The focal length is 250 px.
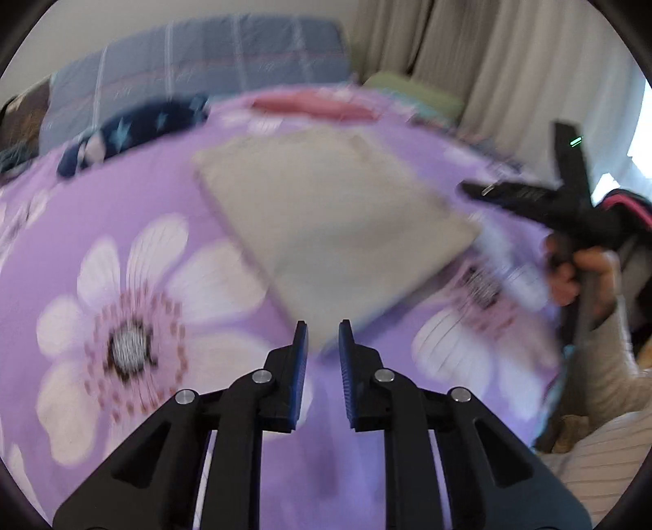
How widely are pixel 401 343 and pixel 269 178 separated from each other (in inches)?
8.63

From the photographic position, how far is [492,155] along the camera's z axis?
1.422 ft

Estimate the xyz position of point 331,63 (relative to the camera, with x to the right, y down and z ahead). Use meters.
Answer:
(0.038, -1.010, 0.961)

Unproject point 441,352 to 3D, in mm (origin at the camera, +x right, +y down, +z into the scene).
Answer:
(89, 66, 167)

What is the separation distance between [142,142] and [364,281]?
1.497ft

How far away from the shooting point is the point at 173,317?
154 millimetres

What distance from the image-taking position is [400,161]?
33.4 cm

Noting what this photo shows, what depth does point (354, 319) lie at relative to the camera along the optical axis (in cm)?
16.7

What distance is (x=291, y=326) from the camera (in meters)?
0.17

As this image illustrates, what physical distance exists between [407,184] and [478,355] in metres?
0.20

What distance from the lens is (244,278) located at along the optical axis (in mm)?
184

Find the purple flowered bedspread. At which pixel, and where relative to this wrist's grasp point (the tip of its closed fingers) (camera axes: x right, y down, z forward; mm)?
(122, 253), offset (-186, -45, 47)

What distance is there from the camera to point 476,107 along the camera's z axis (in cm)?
86.8

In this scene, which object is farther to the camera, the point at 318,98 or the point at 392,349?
the point at 318,98

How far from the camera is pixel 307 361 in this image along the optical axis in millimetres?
152

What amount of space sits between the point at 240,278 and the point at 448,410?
6.40 inches

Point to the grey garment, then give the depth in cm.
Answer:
(334, 220), 22.9 cm

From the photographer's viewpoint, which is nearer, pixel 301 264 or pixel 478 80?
pixel 301 264

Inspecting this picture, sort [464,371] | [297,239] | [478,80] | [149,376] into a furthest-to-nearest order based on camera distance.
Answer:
[478,80], [297,239], [464,371], [149,376]
